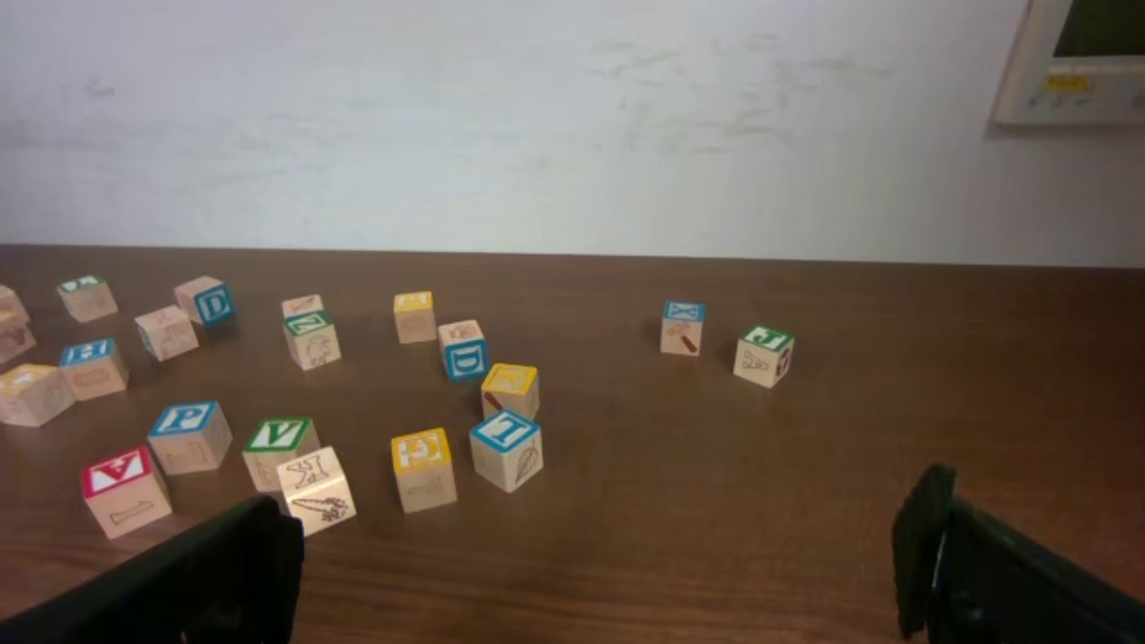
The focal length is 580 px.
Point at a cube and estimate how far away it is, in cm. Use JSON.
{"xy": [126, 489], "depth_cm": 30.7}
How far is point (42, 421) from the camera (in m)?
0.397
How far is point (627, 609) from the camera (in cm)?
26.7
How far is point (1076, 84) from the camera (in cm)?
50.1
